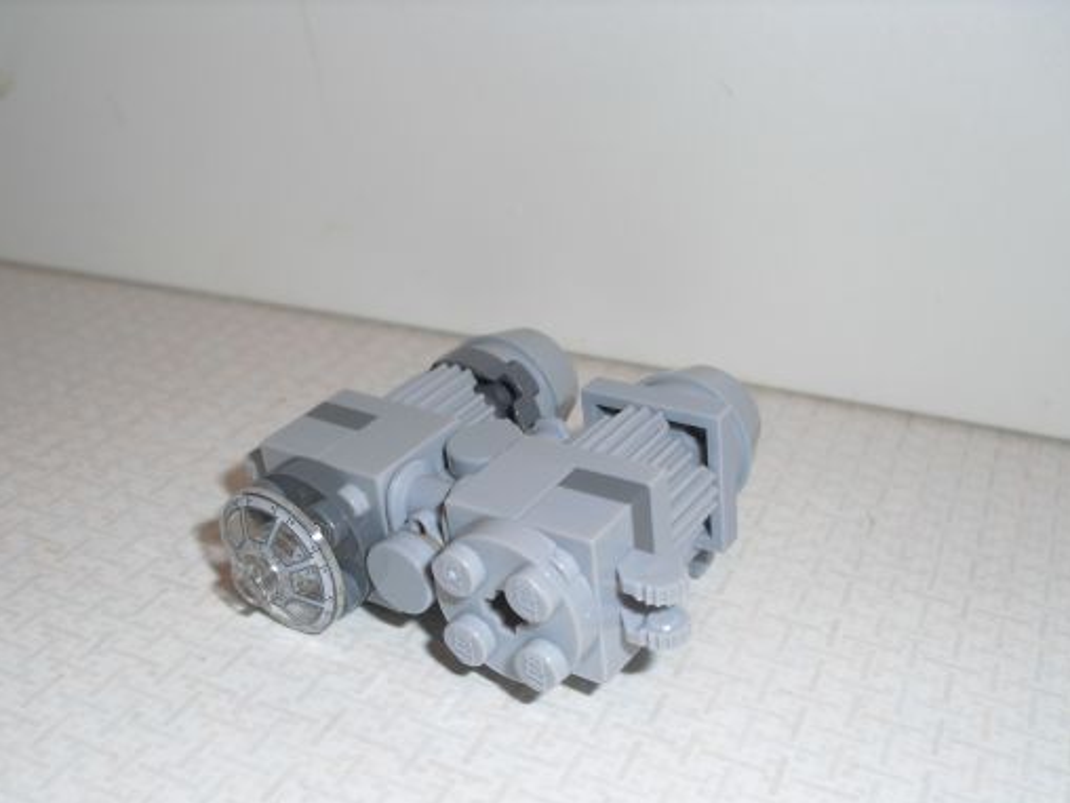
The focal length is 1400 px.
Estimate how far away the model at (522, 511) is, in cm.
15.0
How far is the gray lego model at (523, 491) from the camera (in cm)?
15.0
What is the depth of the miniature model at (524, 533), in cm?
15.0
